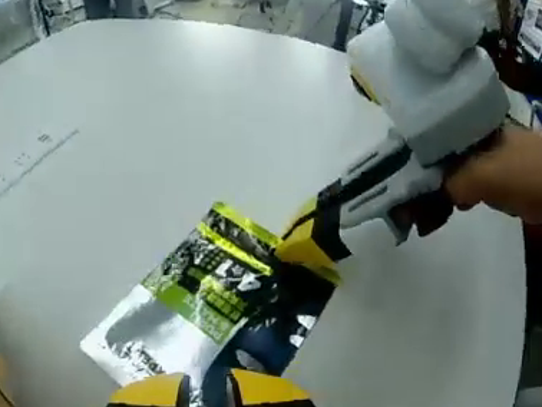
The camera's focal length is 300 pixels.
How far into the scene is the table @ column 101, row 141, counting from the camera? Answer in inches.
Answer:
approximately 11.7 in
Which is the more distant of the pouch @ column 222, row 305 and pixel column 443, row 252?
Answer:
pixel column 443, row 252
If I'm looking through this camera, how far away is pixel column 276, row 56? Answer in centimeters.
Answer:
approximately 48.3 cm
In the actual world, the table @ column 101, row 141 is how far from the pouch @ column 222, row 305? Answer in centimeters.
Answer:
approximately 23.6 cm
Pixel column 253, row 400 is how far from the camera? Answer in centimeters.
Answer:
approximately 8.1 cm
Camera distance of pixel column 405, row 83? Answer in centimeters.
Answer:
approximately 12.0 cm
